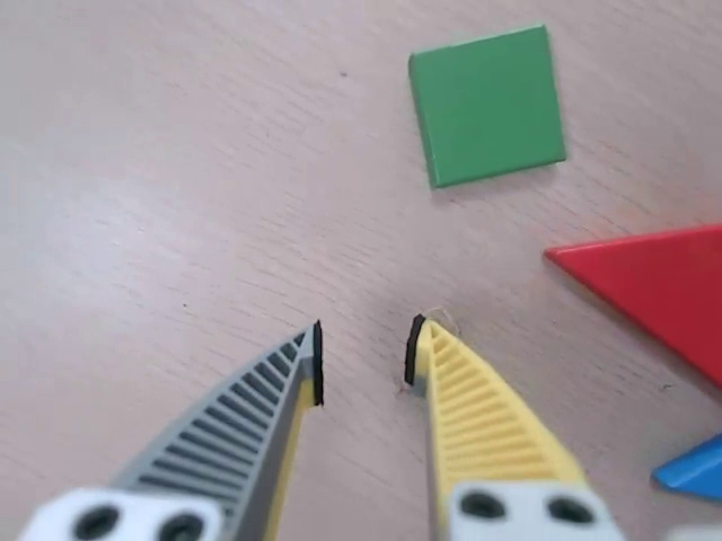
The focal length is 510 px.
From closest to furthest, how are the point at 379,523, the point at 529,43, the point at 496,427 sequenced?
1. the point at 496,427
2. the point at 529,43
3. the point at 379,523

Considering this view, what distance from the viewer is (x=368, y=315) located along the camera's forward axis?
149 millimetres

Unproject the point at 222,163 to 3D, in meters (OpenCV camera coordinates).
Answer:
(-0.035, -0.028, 0.144)

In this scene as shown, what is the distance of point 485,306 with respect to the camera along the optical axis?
0.15 metres

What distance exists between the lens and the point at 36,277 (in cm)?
14.9

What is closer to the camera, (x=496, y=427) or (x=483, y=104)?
(x=496, y=427)

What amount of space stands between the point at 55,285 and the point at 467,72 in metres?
0.13

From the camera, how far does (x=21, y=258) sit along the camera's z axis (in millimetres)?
148

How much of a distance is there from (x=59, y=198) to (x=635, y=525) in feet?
0.65

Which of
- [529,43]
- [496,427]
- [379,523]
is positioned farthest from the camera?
[379,523]

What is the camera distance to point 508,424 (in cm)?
9.3

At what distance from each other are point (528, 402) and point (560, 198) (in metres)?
0.06

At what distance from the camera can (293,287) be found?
0.15 m

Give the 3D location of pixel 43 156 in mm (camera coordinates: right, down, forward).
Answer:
(-86, -31, 145)

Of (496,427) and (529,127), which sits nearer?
(496,427)

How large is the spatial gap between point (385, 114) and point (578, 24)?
0.192ft

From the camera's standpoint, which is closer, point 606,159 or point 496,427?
point 496,427

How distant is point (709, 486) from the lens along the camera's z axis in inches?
5.84

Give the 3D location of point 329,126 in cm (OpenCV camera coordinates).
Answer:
(-0.5, -3.9, 14.4)

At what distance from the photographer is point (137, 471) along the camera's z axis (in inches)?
3.16

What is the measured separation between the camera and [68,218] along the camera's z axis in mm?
147

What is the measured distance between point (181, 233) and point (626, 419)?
0.14 meters

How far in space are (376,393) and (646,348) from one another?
0.08m
